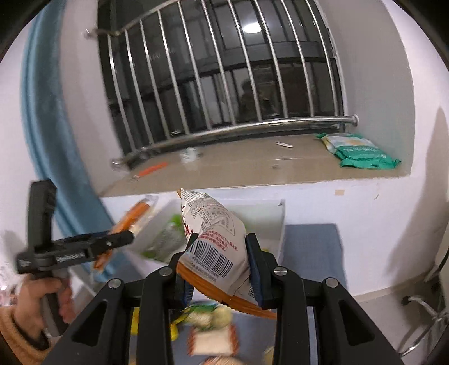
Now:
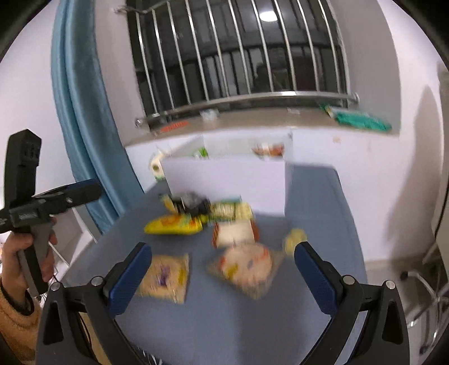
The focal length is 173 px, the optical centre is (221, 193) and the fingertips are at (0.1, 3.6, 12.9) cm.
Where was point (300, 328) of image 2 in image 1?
out of view
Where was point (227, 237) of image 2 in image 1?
[203, 347]
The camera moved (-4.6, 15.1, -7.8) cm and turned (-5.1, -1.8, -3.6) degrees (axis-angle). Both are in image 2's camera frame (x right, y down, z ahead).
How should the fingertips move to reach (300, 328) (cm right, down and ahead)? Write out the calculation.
In image 1: out of view, so can't triangulate
Estimated depth ≈ 14.9 cm
Right of the camera ≈ 9.8 cm
Down from the camera ≈ 16.9 cm
From the fingertips = (right, down, depth) - fingertips = (9.8, 16.9, 14.9) - (0.1, 3.6, 12.9) = (9.7, 13.3, 2.0) cm
Between the fingers? no
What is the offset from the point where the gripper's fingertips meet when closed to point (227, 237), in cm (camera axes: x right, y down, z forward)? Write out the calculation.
In image 1: (203, 347)
Lens distortion: too large to triangulate
Estimated depth ≈ 29.2 cm
Right of the camera ≈ 1.0 cm
Down from the camera ≈ 7.6 cm
From the fingertips = (right, down, depth) - fingertips = (1.0, 7.6, 29.2) - (0.1, 3.6, 12.9) = (0.9, 4.0, 16.3) cm
Between the fingers? no
